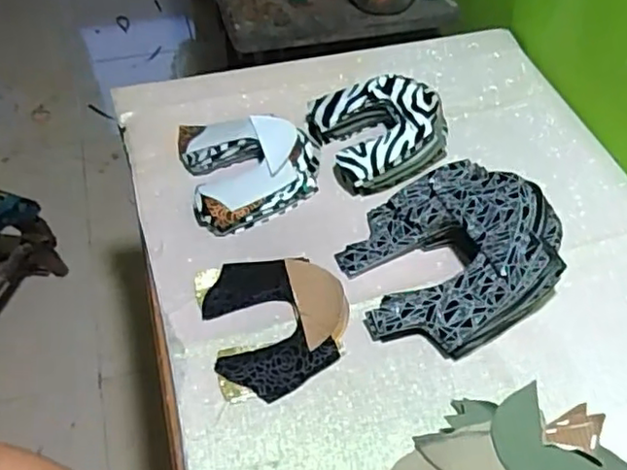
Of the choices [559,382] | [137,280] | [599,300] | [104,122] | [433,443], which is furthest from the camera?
[104,122]

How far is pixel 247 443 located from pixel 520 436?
243 mm

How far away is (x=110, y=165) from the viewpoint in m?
1.784

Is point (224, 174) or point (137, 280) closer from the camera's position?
point (224, 174)

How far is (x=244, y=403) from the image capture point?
1.958ft

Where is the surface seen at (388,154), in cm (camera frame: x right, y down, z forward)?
(9.0, -9.6, 76.2)

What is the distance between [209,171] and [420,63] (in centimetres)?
36.2

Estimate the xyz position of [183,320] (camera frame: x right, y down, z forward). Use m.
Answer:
(-0.134, 0.088, 0.654)

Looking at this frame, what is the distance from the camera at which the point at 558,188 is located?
787 mm

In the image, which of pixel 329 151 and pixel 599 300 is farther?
pixel 329 151

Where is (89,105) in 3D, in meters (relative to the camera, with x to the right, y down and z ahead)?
(-0.714, -0.415, 2.030)

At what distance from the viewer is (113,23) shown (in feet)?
7.595

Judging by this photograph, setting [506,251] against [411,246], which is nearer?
[506,251]

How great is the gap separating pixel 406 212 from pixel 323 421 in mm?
255

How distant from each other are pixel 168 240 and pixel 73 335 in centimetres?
108.7

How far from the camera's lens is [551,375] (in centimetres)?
62.8

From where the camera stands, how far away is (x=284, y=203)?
2.463 feet

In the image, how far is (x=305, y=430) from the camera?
58.5cm

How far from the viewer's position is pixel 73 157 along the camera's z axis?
1.851m

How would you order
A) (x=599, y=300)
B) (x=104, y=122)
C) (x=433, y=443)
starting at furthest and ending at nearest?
1. (x=104, y=122)
2. (x=599, y=300)
3. (x=433, y=443)

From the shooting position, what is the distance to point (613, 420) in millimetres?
601

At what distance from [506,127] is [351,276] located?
1.118 feet

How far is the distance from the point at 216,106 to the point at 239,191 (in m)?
0.172
